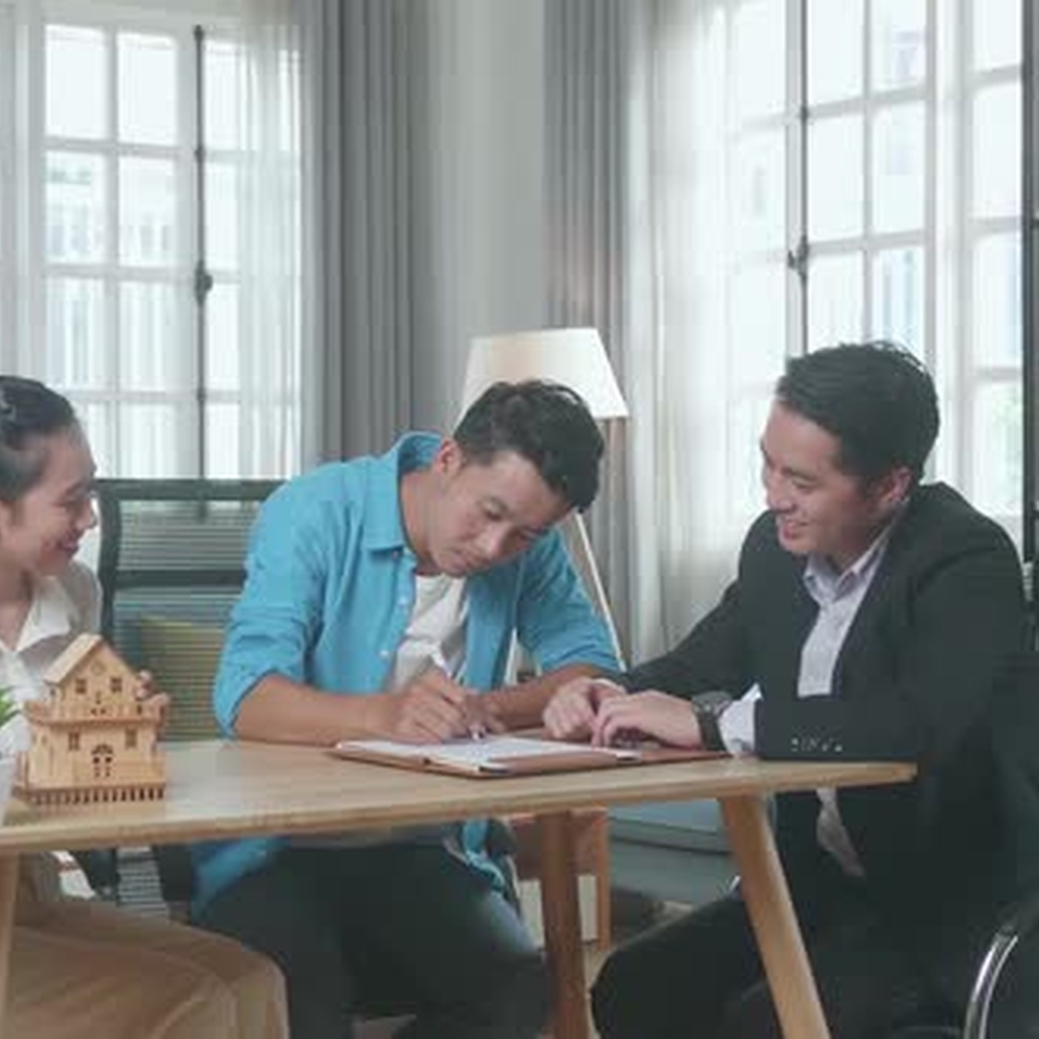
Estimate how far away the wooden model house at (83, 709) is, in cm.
208.4
